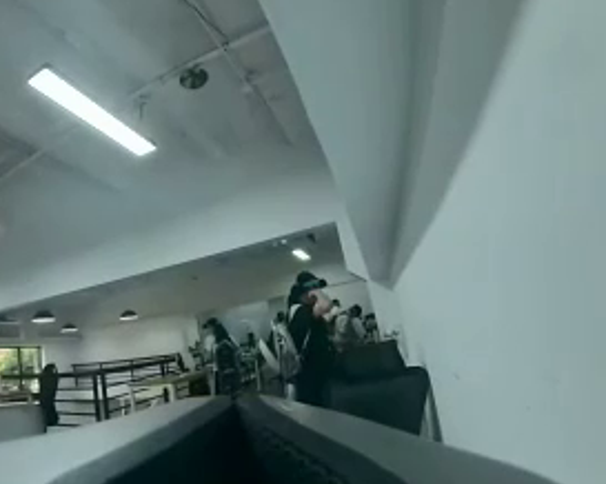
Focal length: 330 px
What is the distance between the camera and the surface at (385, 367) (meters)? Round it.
1.49
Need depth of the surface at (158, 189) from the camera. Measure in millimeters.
3840
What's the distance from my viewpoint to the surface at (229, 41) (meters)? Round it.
2.03
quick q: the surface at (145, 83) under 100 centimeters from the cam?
no
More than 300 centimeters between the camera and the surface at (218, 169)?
yes
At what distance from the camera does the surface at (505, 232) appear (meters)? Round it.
0.34
